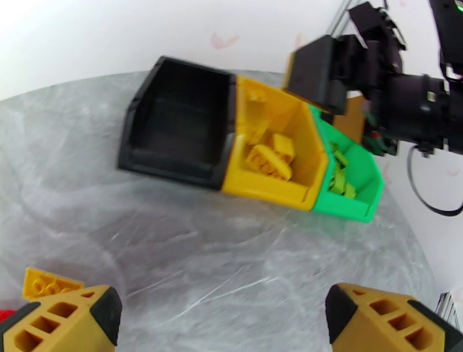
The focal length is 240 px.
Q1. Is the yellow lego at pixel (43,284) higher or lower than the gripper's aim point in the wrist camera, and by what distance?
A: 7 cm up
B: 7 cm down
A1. B

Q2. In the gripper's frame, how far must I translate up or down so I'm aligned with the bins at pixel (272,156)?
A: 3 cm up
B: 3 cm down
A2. B

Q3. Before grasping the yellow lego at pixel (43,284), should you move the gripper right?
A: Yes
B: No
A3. B

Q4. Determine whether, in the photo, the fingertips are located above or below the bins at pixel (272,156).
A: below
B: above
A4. A

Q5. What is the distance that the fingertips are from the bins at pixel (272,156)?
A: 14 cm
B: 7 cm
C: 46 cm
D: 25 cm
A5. D

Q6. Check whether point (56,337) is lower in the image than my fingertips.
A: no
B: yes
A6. B

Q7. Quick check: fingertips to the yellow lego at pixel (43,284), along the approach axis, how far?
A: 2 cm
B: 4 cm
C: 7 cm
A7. B

